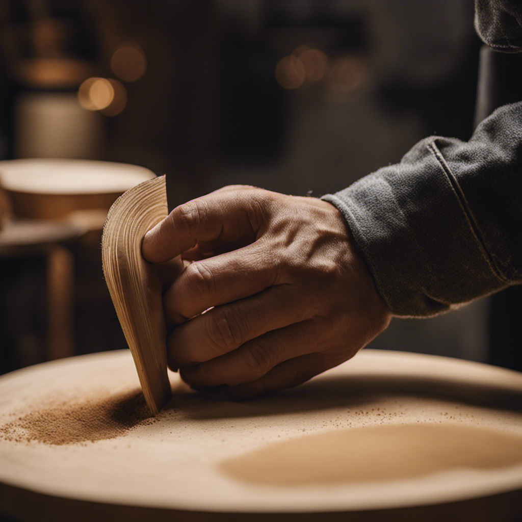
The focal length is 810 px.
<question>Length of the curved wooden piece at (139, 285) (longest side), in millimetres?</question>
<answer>113 mm</answer>
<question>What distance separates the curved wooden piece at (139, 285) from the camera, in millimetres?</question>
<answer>410 mm</answer>
